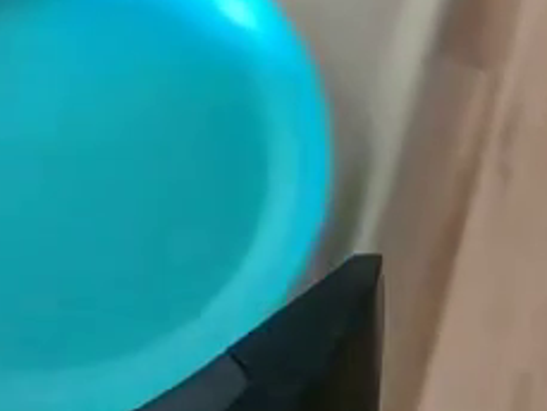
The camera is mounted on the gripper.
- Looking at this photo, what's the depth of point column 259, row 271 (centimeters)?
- Close to 38.0 centimeters.
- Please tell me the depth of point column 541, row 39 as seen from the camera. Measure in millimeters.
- Roughly 466 millimeters from the viewpoint.
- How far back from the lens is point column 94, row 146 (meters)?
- Estimated at 0.403 meters.
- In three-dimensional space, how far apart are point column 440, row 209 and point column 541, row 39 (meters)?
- They're about 0.138 meters apart.
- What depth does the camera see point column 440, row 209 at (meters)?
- That's 0.424 meters.
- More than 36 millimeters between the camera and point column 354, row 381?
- yes
